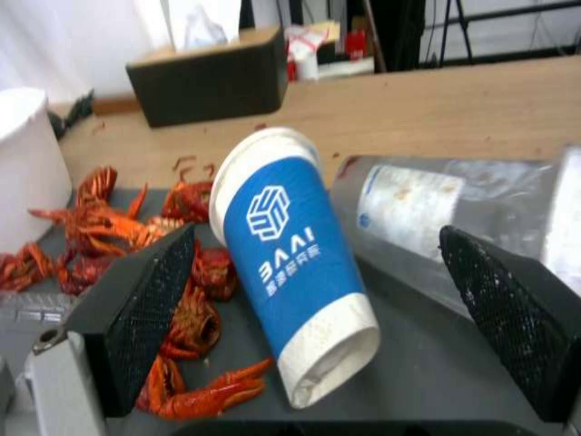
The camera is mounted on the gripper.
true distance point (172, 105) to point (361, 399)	0.419 m
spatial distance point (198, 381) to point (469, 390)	0.167 m
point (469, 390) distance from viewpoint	0.167 m
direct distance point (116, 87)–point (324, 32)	0.680 m
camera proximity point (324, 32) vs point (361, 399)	point (361, 399)
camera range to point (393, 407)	0.168 m
